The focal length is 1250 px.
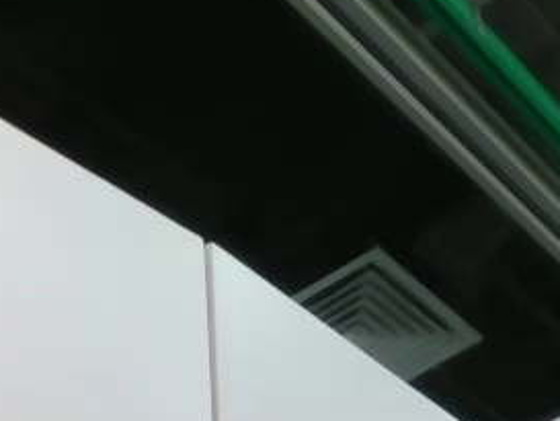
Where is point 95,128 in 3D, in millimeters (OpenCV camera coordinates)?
(-443, -199, 3083)

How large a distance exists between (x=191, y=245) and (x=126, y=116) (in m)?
2.173

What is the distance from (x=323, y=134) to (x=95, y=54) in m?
0.575

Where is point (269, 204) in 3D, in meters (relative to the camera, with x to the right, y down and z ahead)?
(-0.027, -0.016, 3.230)

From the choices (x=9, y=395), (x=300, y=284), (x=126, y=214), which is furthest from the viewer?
(x=300, y=284)

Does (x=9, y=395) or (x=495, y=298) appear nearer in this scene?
(x=9, y=395)

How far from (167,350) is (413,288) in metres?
2.515

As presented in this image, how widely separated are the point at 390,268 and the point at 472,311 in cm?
33.4

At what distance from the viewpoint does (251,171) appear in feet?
10.408

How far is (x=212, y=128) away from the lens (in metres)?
3.081

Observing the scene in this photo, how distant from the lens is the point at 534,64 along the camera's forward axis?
2828 millimetres

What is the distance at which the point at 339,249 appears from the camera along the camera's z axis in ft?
10.645

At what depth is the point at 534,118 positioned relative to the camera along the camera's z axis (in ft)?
8.889

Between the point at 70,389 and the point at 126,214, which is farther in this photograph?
the point at 126,214

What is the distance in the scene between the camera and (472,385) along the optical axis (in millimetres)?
3658

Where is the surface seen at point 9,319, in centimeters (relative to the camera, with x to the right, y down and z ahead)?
(-15.1, 6.1, 72.4)

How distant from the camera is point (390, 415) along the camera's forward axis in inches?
40.46

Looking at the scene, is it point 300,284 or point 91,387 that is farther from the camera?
point 300,284

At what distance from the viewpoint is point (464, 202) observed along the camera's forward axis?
3142 millimetres

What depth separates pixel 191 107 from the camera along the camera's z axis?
3.037 metres

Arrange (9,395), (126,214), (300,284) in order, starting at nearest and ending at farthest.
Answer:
(9,395) < (126,214) < (300,284)

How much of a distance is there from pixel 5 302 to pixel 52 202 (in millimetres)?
108

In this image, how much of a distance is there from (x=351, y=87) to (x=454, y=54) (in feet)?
1.323
